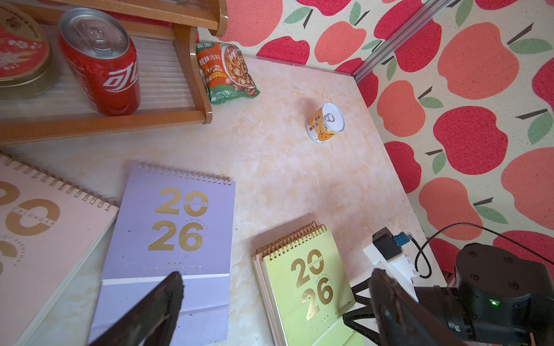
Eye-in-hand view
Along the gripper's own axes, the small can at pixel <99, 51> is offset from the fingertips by seven inches to the left, four inches up and six inches forward.
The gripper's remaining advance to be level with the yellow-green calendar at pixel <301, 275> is five inches.
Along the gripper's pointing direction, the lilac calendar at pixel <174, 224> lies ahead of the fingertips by six inches.
